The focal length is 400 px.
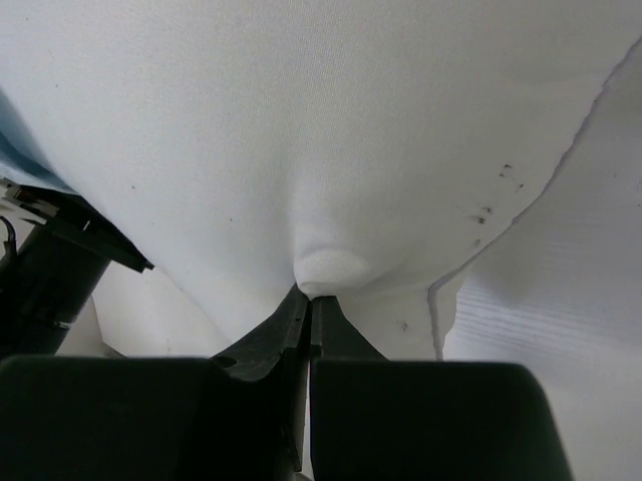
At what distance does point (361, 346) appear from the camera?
85mm

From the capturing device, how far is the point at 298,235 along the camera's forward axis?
14.5cm

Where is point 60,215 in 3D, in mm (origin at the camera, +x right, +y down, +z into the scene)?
(-180, -15, 261)

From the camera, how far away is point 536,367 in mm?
244

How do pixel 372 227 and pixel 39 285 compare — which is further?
pixel 39 285

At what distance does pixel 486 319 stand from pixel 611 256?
0.269 feet

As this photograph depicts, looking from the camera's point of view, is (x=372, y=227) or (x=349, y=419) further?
(x=372, y=227)

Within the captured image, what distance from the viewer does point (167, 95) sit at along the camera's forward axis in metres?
0.142

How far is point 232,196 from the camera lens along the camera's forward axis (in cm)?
14.9

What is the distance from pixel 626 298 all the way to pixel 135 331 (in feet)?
2.156

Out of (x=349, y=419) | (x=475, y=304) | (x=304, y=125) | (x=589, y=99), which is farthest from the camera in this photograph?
(x=475, y=304)

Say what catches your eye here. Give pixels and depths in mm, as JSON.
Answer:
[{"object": "white pillow", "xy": [331, 131], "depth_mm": 133}]

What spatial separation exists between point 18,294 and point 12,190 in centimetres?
6.8

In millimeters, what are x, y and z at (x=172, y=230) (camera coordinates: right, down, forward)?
(-67, -3, 167)

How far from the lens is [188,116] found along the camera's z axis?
0.142 metres

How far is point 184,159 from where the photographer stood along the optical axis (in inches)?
5.88

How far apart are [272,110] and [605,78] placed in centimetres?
16.4

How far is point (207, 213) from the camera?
0.510 ft
